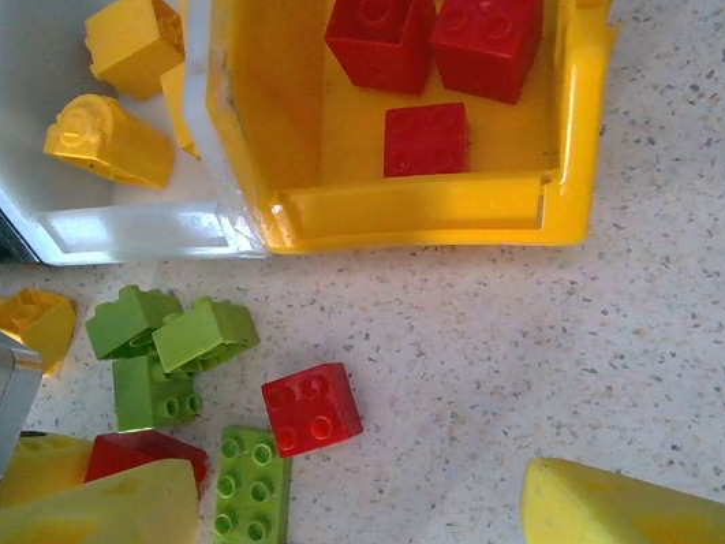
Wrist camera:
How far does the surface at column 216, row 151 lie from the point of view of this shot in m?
Roughly 0.186m.
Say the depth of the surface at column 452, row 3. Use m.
Approximately 0.194m.
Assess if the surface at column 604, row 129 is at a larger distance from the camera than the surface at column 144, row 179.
no
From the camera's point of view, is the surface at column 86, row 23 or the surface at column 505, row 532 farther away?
The surface at column 86, row 23, I'd say.
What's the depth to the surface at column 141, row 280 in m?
Around 0.272m.
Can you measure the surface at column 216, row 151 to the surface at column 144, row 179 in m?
Roughly 0.087m.
